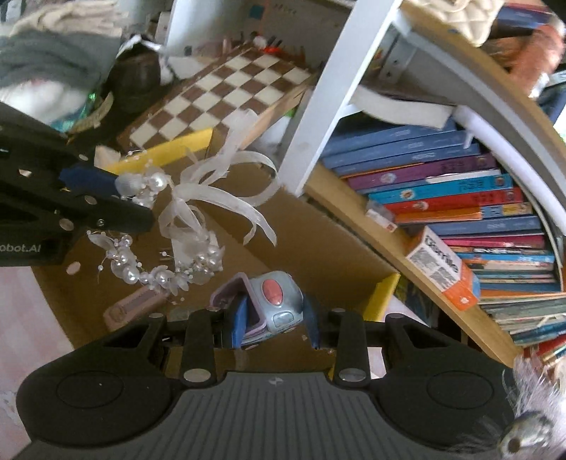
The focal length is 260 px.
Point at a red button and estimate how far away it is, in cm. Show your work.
Pixel: (272, 289)
Edge pixels: (266, 279), (279, 305)
Apparent span = sqrt((279 - 266)^2 + (305 - 279)^2) = 29 px
Physical span ≈ 1.7 cm
Depth = focal length * physical span / apparent span = 260 * 1.7 / 29 = 15.2 cm
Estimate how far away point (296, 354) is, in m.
0.266
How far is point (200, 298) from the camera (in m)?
0.271
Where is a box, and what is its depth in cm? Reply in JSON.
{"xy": [429, 254], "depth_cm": 33.9}
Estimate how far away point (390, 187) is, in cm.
38.0
